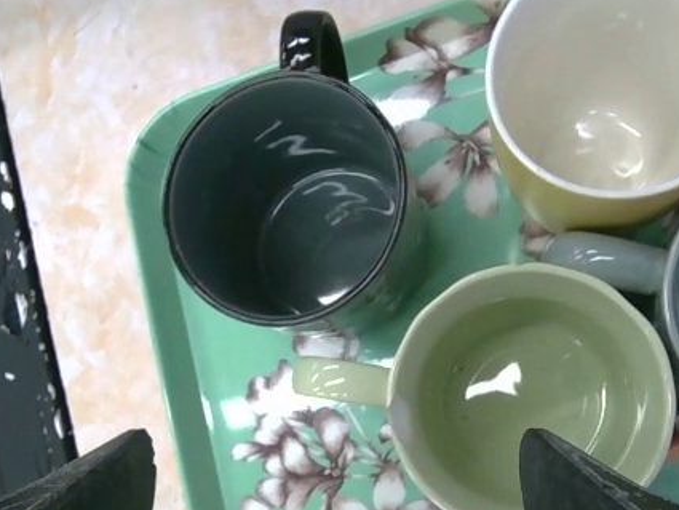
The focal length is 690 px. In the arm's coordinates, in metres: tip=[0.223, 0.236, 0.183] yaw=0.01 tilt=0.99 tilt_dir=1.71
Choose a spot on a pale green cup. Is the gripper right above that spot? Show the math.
Pale green cup: pixel (531, 350)
Going straight down, the gripper lands at: (386, 440)
Gap right in the picture ~ 0.051 m
Gap up in the picture ~ 0.036 m
Picture right, in the arm's axes = (cos(yaw), sin(yaw)) = (cos(0.01), sin(0.01)) = (1.000, 0.010)
Picture up, in the arm's axes = (-sin(yaw), cos(yaw)) = (-0.010, 1.000)
Move = gap right * picture right + gap up * picture up = 0.051 * (1.000, 0.010) + 0.036 * (-0.010, 1.000) = (0.051, 0.037) m
Target = tip + move = (0.223, 0.236) + (0.051, 0.037) = (0.274, 0.273) m
Distance to move = sqrt(0.051**2 + 0.037**2) = 0.063 m
Lined up (within 0.02 m)? 0.063 >= 0.02, so no
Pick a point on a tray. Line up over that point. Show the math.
Tray: pixel (301, 494)
Going straight down, the gripper lands at: (386, 440)
Gap right in the picture ~ -0.053 m
Gap up in the picture ~ -0.027 m
Picture right, in the arm's axes = (cos(yaw), sin(yaw)) = (cos(0.01), sin(0.01)) = (1.000, 0.010)
Picture up, in the arm's axes = (-sin(yaw), cos(yaw)) = (-0.010, 1.000)
Move = gap right * picture right + gap up * picture up = -0.053 * (1.000, 0.010) + (-0.027) * (-0.010, 1.000) = (-0.053, -0.028) m
Target = tip + move = (0.223, 0.236) + (-0.053, -0.028) = (0.170, 0.208) m
Distance to move = sqrt((-0.053)**2 + (-0.028)**2) = 0.060 m
Lined up already (within 0.02 m)? 0.060 >= 0.02, so no
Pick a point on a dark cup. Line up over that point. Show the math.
Dark cup: pixel (296, 223)
Going straight down, the gripper lands at: (386, 440)
Gap right in the picture ~ -0.053 m
Gap up in the picture ~ 0.098 m
Picture right, in the arm's axes = (cos(yaw), sin(yaw)) = (cos(0.01), sin(0.01)) = (1.000, 0.010)
Picture up, in the arm's axes = (-sin(yaw), cos(yaw)) = (-0.010, 1.000)
Move = gap right * picture right + gap up * picture up = -0.053 * (1.000, 0.010) + 0.098 * (-0.010, 1.000) = (-0.054, 0.097) m
Target = tip + move = (0.223, 0.236) + (-0.054, 0.097) = (0.169, 0.333) m
Distance to move = sqrt((-0.054)**2 + 0.097**2) = 0.111 m
Lined up already (within 0.02 m)? 0.111 >= 0.02, so no
